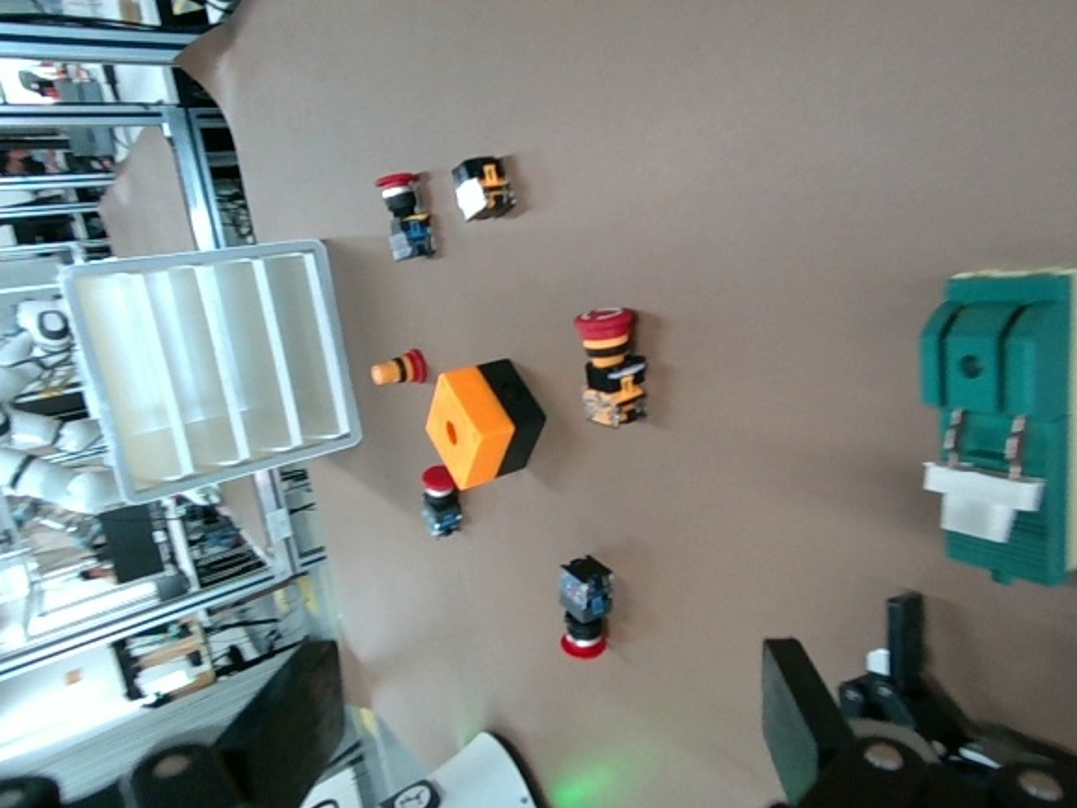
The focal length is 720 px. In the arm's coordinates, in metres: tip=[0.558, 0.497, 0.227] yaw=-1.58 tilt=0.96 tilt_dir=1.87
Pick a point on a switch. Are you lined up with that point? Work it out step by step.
Switch: at (1009, 426)
Where the gripper would land if lowered vertically: (980, 442)
Gap right in the picture ≈ 0.009 m
Gap up in the picture ≈ 0.009 m
Picture right, in the arm's axes = (cos(yaw), sin(yaw)) = (cos(-1.58), sin(-1.58)) = (-0.009, -1.000)
Picture up, in the arm's axes = (-sin(yaw), cos(yaw)) = (1.000, -0.009)
Move = gap right * picture right + gap up * picture up = 0.009 * (-0.009, -1.000) + 0.009 * (1.000, -0.009) = (0.009, -0.009) m
Goal = tip + move = (0.558, 0.497) + (0.009, -0.009) = (0.567, 0.488) m
Distance to move = sqrt(0.009^2 + (-0.009)^2) = 0.013 m
Lined up (within 0.02 m)? 0.013 < 0.02, so yes
